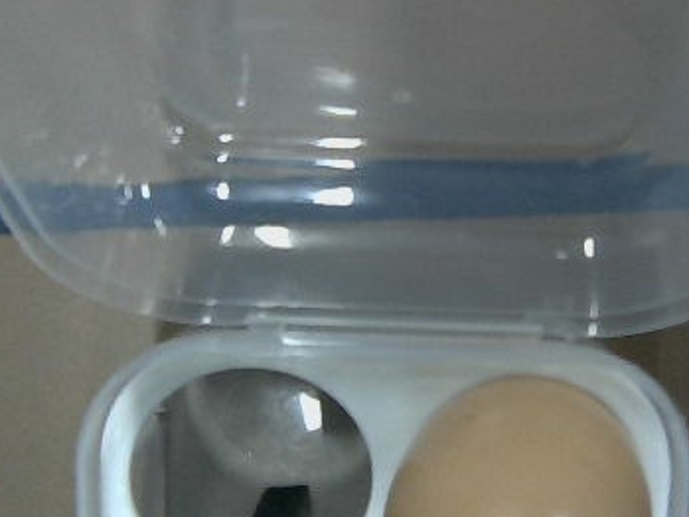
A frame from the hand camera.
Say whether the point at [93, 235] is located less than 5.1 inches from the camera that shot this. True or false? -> false
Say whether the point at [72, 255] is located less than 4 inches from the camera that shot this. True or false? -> false
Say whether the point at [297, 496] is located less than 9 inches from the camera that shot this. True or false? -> true
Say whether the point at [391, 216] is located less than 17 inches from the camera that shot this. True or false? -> true
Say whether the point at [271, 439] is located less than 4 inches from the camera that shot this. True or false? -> false
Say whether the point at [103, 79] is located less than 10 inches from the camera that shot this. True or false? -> true
